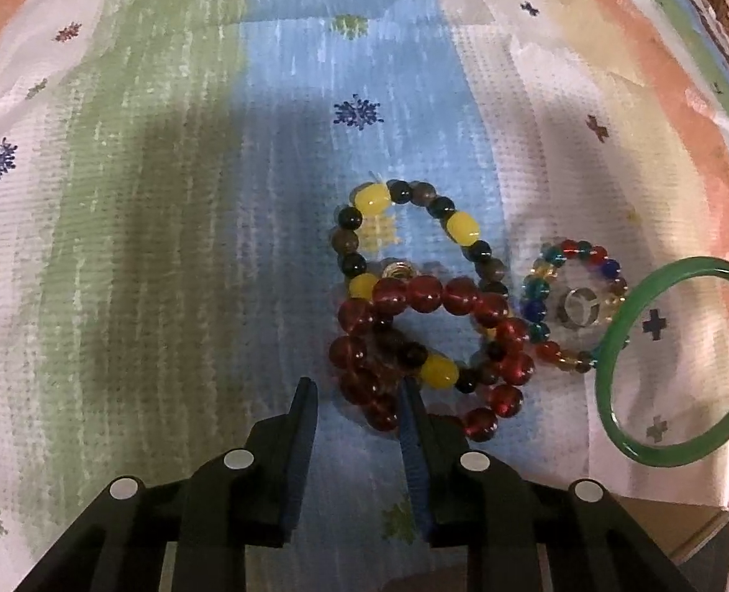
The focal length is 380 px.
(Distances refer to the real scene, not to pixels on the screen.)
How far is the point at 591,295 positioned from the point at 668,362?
0.07 metres

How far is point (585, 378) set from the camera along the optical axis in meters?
0.15

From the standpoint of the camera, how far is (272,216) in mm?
143

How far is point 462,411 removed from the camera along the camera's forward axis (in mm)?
139

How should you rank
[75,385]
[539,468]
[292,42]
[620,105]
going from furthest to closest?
[620,105] > [292,42] > [539,468] > [75,385]

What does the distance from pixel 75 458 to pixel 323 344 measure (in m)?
0.11

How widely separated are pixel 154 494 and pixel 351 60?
190 millimetres

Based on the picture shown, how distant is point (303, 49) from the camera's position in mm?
160

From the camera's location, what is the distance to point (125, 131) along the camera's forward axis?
0.453 ft

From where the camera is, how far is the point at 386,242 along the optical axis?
147 millimetres

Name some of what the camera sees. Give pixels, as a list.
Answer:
- red bead bracelet [430,344]

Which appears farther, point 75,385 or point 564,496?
point 75,385

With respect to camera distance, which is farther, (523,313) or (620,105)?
(620,105)

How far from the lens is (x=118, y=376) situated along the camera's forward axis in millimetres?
118

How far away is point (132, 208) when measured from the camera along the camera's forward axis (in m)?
0.13

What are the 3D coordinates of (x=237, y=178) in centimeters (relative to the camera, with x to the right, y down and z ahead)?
(-5.1, -4.7, 14.3)

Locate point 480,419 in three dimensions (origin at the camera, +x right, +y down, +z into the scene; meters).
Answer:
(0.043, 0.046, 0.133)

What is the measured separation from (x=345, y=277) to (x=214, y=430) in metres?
0.07
